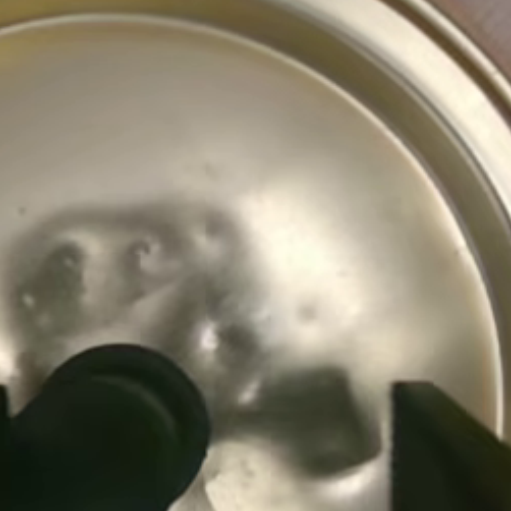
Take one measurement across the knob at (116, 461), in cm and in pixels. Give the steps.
Physical span ≈ 2.6 cm
Edges: (37, 393), (170, 507)
Apparent span = √((170 − 37)² + (507 − 393)²) = 175 px
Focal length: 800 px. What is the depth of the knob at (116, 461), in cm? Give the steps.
Distance = focal length × physical span / apparent span = 800 × 2.6 / 175 = 11.9 cm
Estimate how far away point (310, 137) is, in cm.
14.0
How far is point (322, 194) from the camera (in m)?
0.140
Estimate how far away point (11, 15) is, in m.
0.132
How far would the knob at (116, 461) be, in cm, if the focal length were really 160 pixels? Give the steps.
Distance = focal length × physical span / apparent span = 160 × 2.6 / 175 = 2.4 cm
